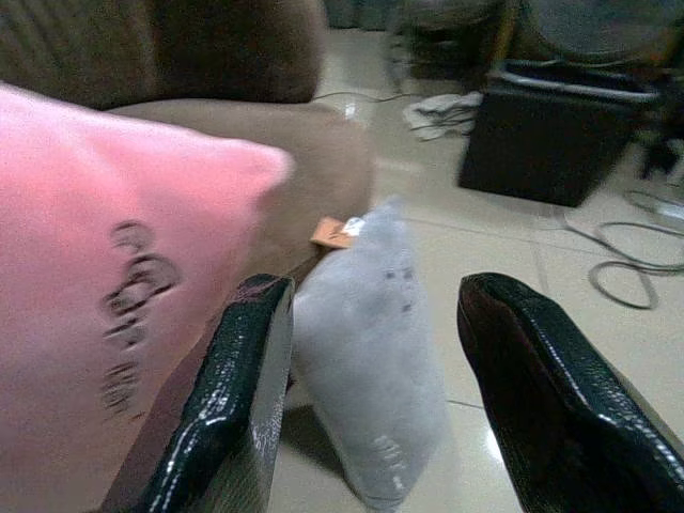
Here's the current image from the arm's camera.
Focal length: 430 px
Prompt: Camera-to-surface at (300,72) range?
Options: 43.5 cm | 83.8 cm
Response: 83.8 cm

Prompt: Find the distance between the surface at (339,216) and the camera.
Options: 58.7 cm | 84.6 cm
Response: 58.7 cm

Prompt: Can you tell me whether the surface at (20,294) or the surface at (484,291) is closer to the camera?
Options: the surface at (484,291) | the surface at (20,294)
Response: the surface at (484,291)

